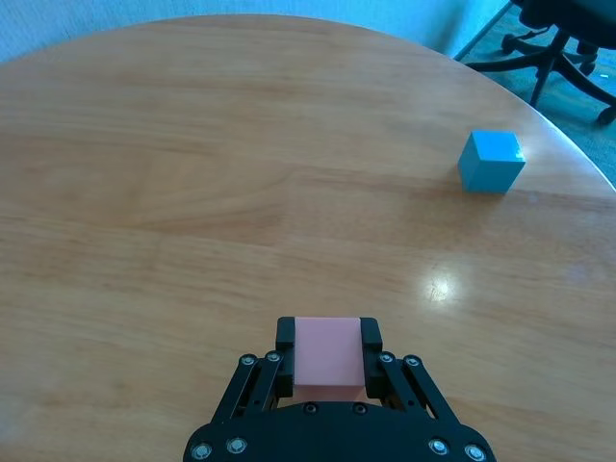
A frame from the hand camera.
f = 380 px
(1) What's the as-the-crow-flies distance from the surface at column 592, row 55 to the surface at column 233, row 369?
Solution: 208.9 cm
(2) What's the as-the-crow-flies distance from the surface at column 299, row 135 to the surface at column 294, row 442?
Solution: 24.8 cm
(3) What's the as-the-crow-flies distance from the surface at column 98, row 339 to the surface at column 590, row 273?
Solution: 29.2 cm
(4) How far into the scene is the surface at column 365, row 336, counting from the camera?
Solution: 15.9 cm
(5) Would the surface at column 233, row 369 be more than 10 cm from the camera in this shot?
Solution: Yes
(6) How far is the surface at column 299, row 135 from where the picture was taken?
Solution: 30.5 cm
